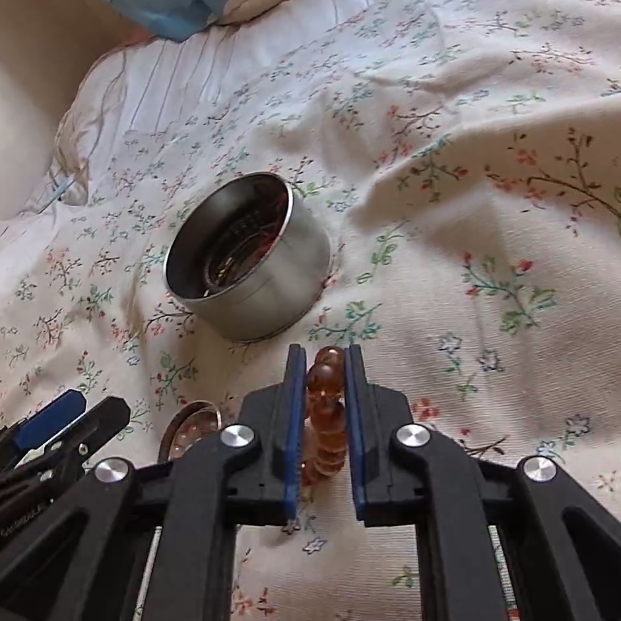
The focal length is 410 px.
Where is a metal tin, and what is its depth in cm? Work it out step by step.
Location: (262, 292)
Edge pixels: (196, 314), (305, 205)
Span in the image = sqrt((305 - 196)^2 + (314 - 205)^2) = 154 px
True span ≈ 8.7 cm
Distance from the camera = focal length * true span / span in the image = 410 * 8.7 / 154 = 23.2 cm
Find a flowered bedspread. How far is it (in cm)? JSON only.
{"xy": [566, 137], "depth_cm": 15.3}
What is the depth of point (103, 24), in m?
1.02
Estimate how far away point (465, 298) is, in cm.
17.2
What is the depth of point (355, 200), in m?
0.26
